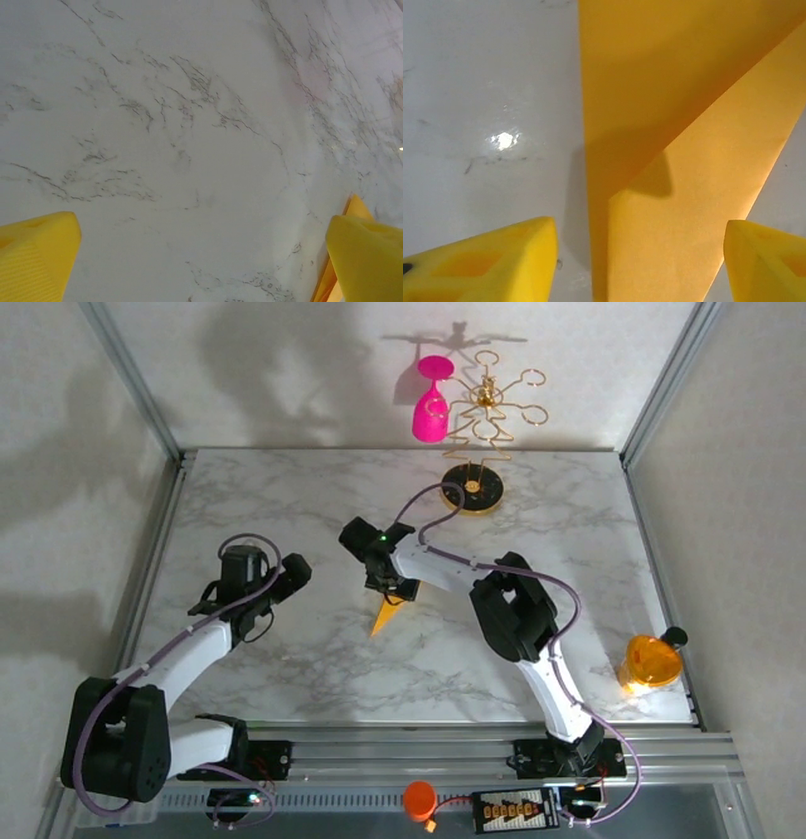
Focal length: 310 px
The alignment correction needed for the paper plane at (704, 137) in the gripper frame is 0.8 inches to the right and 0.8 inches up.
